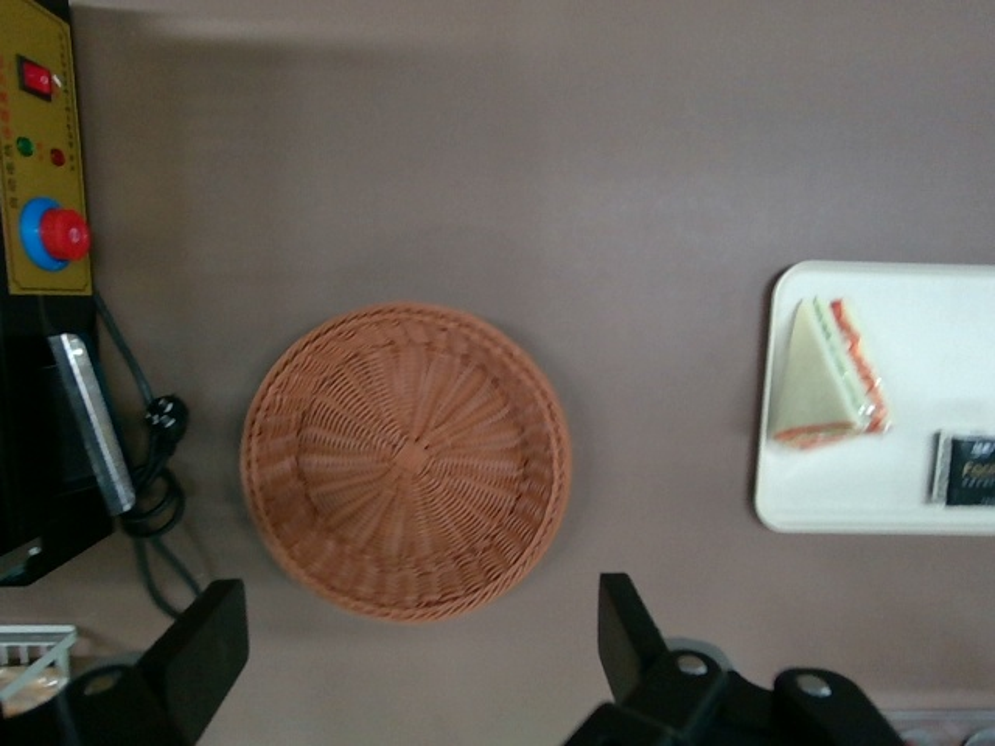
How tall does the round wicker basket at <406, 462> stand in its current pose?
About 5.6 cm.

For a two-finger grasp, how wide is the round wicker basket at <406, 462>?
About 28.9 cm.

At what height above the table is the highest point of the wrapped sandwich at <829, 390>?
About 10.0 cm.

